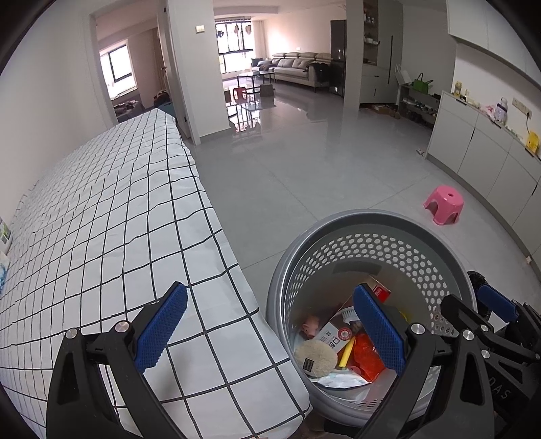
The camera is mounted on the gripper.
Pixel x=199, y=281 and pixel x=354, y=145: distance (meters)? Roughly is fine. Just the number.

2.1

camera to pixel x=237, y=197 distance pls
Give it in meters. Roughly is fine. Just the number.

1.4

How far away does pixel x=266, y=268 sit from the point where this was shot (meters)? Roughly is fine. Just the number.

1.0

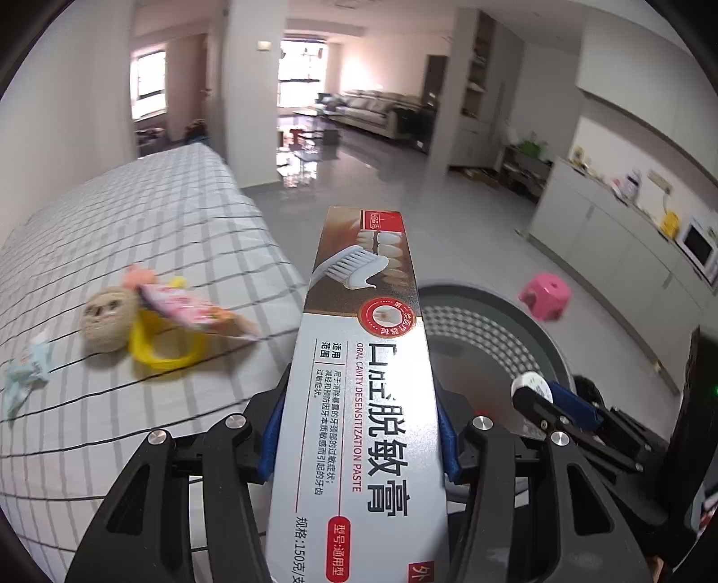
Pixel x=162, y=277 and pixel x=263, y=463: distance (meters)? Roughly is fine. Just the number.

0.3

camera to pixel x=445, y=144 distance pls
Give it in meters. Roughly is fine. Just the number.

2.9

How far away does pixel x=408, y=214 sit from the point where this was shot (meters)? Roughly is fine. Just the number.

2.1

